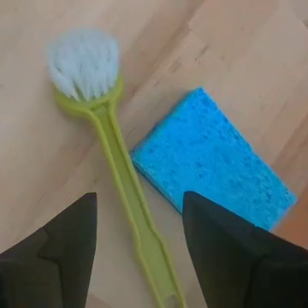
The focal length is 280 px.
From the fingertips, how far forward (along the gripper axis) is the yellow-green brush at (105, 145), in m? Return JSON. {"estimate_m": 0.047}
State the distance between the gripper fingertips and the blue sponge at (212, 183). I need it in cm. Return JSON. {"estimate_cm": 8.3}
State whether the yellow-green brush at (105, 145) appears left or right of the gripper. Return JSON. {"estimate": "left"}
